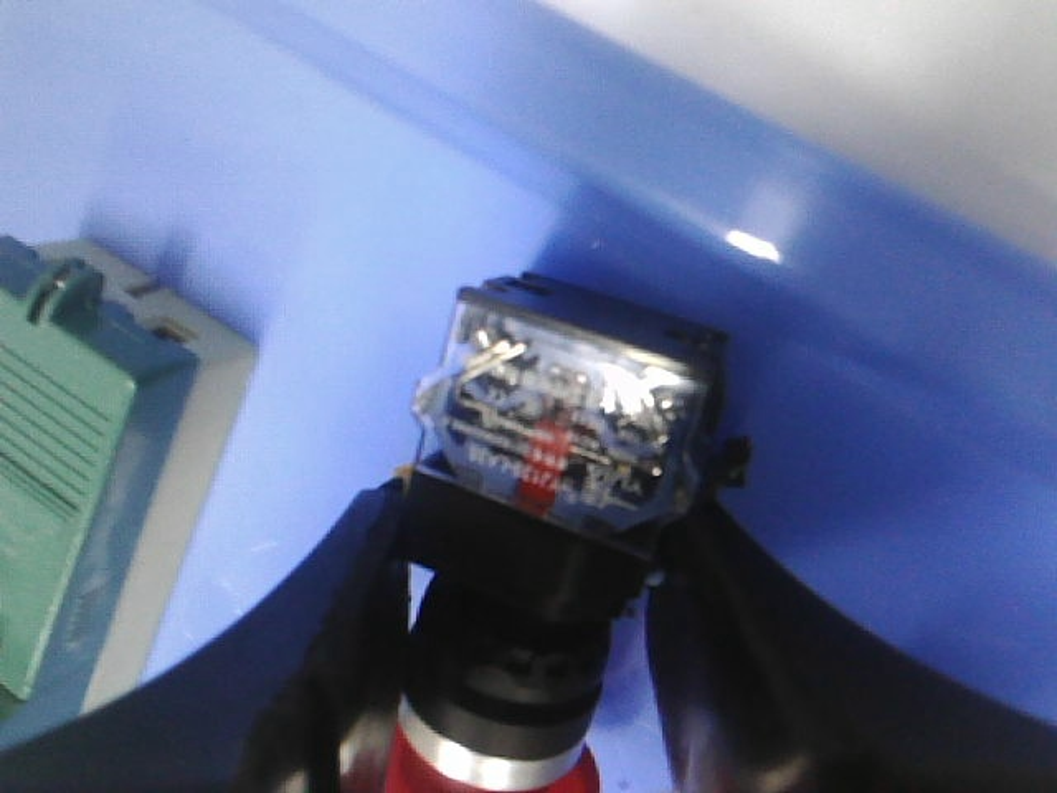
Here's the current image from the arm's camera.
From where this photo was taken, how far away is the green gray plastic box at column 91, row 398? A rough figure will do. about 0.13 meters
